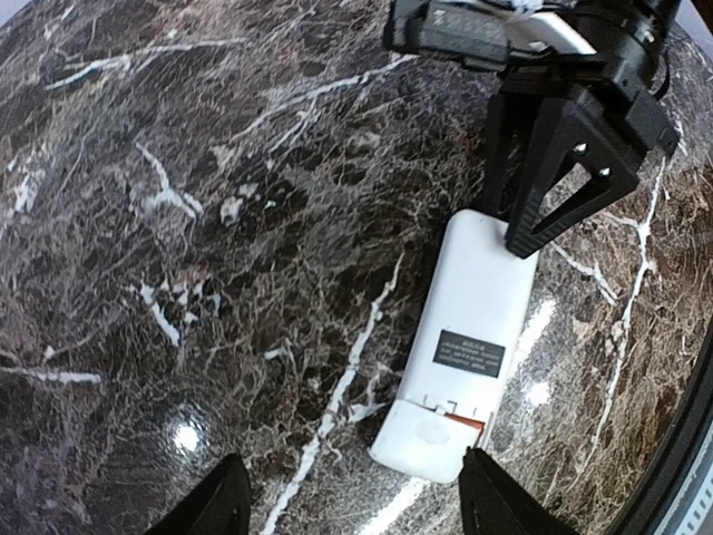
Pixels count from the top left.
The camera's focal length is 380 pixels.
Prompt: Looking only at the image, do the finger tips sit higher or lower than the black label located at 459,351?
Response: Lower.

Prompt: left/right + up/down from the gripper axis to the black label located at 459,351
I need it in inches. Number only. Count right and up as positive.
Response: 2.1, -1.0

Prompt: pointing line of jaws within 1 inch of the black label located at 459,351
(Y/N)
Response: N.

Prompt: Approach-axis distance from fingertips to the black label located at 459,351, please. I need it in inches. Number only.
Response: 3.4

